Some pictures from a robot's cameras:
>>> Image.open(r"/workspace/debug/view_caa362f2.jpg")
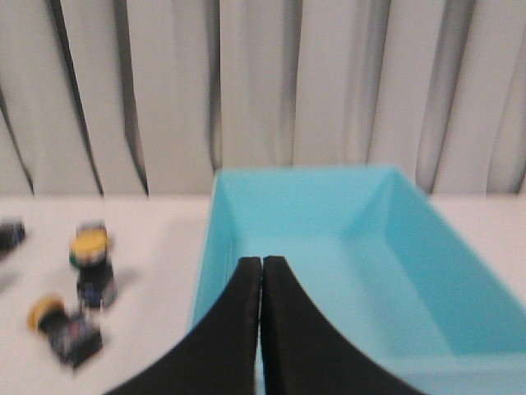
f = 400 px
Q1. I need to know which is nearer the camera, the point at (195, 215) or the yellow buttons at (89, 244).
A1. yellow buttons at (89, 244)

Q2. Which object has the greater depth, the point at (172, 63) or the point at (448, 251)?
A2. point at (172, 63)

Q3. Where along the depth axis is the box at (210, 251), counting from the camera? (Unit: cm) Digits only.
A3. 39.2

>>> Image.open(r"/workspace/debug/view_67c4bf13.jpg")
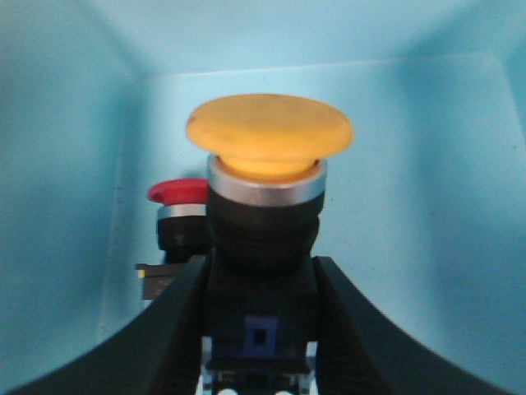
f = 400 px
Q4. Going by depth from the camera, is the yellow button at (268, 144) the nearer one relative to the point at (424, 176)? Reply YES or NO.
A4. YES

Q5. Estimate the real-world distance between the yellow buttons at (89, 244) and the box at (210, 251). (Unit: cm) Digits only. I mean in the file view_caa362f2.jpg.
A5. 14.4

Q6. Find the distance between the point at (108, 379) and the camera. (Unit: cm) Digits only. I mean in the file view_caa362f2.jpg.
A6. 37.3

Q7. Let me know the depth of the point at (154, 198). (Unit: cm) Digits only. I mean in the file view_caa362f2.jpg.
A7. 69.8

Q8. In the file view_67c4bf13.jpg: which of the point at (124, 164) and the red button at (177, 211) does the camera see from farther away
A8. point at (124, 164)

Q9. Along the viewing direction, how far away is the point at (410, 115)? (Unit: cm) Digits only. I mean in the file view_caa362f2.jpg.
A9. 60.6

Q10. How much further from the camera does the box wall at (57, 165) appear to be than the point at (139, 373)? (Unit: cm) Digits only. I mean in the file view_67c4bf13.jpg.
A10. 11.2

